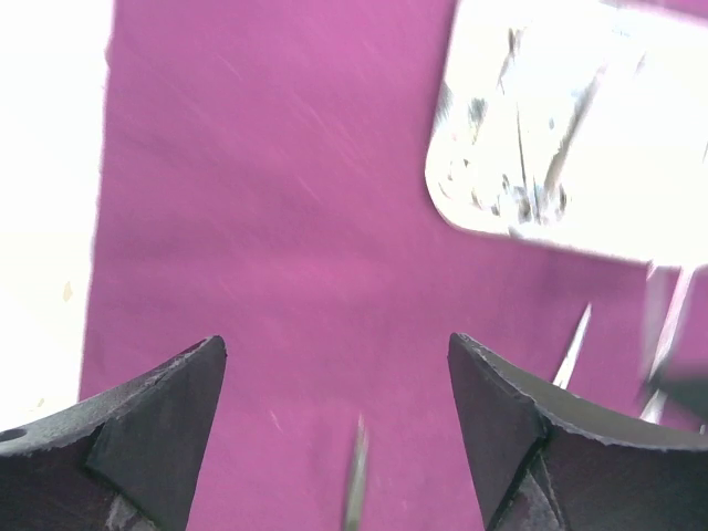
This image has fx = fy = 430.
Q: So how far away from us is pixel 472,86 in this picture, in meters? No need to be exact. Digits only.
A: 0.28
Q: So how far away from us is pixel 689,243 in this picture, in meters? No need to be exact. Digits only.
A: 0.32
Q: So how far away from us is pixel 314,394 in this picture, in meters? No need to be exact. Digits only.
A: 0.30
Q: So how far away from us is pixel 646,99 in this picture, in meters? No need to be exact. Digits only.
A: 0.30
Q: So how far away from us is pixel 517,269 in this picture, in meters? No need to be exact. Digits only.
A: 0.31
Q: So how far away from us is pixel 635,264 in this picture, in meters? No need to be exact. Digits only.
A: 0.32
